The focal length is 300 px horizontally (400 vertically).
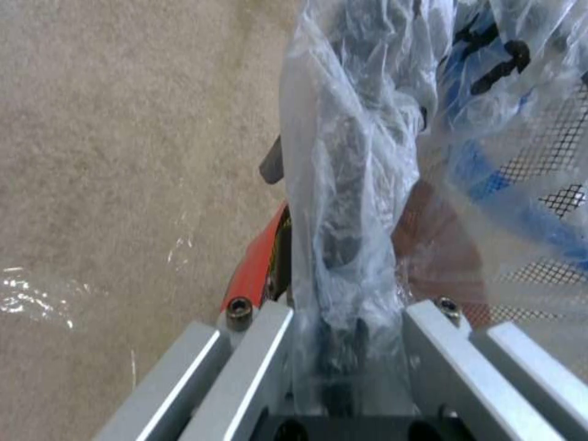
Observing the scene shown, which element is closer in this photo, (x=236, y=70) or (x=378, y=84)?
(x=378, y=84)

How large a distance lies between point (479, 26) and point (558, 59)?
0.128 feet

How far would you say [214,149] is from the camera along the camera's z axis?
53.1 centimetres

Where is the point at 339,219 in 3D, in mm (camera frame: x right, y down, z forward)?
(14, 0, 94)

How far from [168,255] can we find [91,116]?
0.619 feet

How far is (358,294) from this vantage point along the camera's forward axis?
0.09m

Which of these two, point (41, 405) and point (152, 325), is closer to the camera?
point (41, 405)

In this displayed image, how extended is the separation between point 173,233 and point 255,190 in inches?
6.39

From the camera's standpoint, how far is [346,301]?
0.304 feet

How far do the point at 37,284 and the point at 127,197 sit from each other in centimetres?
13.0

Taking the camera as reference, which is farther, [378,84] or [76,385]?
[76,385]

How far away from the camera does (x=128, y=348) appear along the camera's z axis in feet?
1.21

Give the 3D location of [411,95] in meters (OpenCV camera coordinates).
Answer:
(0.043, -0.034, 0.109)

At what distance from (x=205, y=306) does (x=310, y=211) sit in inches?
14.84

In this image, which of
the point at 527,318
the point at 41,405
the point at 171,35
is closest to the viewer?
the point at 527,318

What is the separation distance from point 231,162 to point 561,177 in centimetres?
46.1

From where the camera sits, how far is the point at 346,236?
0.10 metres

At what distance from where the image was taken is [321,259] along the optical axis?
0.09 m

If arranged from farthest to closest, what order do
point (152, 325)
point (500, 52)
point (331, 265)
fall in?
point (152, 325), point (500, 52), point (331, 265)

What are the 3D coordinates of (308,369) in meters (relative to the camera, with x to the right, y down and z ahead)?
(0.005, 0.035, 0.093)

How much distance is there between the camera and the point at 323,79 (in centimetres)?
9.2

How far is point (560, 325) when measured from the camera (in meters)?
0.18

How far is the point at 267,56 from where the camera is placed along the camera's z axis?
2.270ft
